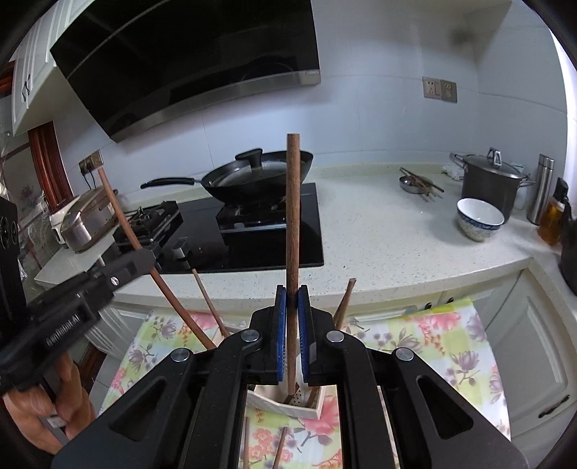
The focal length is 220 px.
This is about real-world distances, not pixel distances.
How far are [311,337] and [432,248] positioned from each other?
1.474 ft

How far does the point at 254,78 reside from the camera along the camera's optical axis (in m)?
0.576

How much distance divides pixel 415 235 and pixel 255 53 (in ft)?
2.217

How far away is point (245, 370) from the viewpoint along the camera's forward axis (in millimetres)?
66

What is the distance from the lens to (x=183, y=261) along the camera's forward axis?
51.4 centimetres

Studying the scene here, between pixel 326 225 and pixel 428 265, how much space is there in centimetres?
26.7

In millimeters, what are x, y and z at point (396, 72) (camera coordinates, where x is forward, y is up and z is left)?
(595, 625, -400)

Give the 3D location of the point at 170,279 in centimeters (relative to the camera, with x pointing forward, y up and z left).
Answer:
(46.2, -9.5, 28.0)

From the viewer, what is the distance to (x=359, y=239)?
48.5 cm

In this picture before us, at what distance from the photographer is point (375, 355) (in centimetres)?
7.1

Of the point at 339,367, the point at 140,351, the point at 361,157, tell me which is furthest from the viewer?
the point at 361,157

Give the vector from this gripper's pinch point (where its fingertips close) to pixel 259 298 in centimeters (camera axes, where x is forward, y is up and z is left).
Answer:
(25.6, -7.0, 5.5)

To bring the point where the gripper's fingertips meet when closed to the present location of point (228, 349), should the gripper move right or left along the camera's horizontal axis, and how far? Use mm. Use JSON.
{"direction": "left", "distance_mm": 23}

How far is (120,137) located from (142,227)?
19.51 inches

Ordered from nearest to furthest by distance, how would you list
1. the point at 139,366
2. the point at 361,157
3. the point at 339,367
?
the point at 339,367 → the point at 139,366 → the point at 361,157

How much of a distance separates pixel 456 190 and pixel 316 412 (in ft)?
2.619

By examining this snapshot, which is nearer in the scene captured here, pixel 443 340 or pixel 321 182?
pixel 443 340

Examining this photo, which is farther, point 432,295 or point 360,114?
point 360,114

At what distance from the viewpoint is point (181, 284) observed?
44.3 cm

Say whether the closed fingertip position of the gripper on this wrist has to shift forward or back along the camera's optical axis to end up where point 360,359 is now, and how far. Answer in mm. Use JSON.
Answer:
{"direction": "back", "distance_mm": 63}

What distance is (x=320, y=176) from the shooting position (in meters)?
0.858

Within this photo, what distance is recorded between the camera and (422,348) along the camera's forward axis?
325mm

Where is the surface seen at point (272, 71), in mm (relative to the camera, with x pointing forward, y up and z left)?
(555, 525, 55)

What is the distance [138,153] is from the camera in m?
0.830

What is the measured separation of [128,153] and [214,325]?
0.950m

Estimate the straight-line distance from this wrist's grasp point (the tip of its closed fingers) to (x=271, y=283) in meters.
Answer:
0.288
